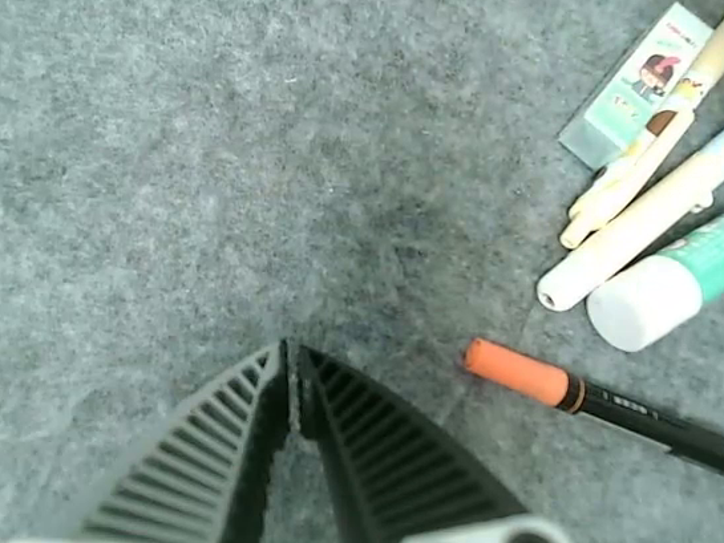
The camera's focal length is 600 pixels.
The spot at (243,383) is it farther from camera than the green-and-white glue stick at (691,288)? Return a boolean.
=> false
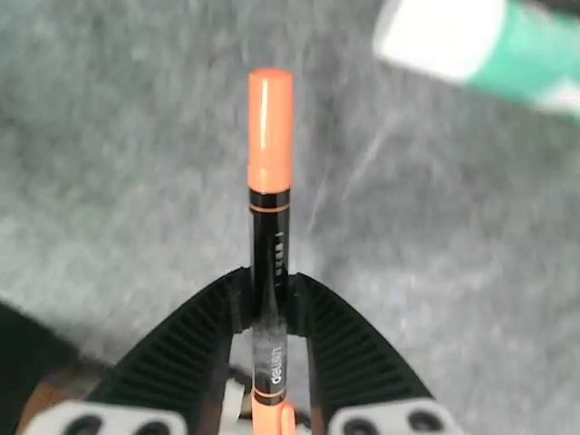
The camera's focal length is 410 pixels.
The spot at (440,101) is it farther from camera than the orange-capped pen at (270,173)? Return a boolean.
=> true
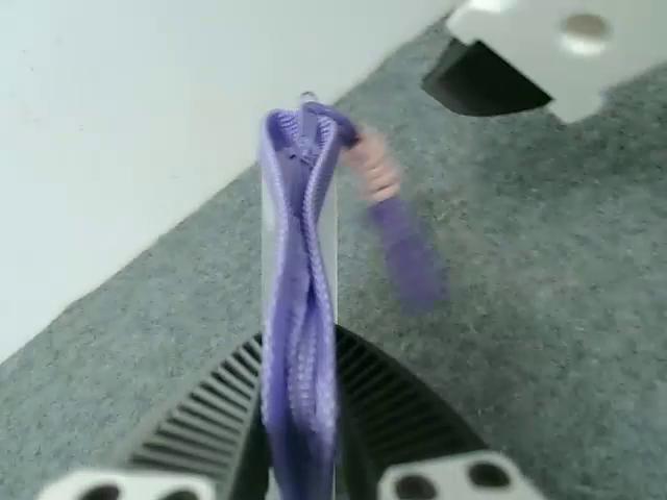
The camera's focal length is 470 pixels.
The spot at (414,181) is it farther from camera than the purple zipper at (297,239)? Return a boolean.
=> true
